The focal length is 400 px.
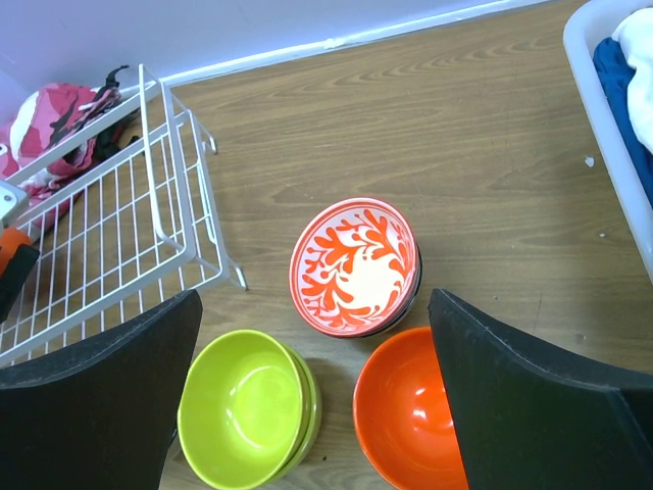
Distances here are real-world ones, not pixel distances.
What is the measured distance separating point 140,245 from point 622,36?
0.55 meters

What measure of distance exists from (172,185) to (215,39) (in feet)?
0.79

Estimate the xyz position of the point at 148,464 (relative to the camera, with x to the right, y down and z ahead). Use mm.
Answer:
(-49, 59, 107)

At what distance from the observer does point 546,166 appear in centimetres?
37.2

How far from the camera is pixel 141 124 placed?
25.62 inches

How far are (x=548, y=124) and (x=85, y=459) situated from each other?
0.44m

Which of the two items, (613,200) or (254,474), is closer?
(254,474)

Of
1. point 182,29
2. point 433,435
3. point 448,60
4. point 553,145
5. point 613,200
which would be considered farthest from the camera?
point 182,29

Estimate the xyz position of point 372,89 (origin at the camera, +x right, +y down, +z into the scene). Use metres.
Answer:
(0.054, -0.197, 0.498)

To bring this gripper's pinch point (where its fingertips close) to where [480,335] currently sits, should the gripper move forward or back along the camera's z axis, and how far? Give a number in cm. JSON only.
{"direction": "back", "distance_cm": 5.1}

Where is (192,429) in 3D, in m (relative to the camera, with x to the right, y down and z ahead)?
(-0.108, 0.144, 0.315)

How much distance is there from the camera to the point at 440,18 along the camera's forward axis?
508mm

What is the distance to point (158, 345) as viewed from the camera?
11.4 centimetres

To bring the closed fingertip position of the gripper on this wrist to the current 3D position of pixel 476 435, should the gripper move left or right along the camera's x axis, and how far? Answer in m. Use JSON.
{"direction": "right", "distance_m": 0.044}

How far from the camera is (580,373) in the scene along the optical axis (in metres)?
0.07

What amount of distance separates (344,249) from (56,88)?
2.162 feet

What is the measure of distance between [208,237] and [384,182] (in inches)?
8.76

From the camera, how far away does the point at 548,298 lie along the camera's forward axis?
32.4cm

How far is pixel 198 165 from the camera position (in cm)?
49.9

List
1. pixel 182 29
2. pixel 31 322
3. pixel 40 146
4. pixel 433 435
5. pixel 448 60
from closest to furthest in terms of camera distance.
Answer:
pixel 433 435
pixel 448 60
pixel 31 322
pixel 182 29
pixel 40 146

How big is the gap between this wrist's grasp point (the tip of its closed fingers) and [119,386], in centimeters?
7.2

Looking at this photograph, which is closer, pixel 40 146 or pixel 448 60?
pixel 448 60

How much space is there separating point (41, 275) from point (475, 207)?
60.2 cm

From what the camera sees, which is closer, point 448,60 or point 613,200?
point 613,200

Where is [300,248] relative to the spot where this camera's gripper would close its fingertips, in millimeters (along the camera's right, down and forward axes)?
(-19, -18, 203)

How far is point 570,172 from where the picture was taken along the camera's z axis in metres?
0.36

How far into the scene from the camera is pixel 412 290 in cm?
29.9
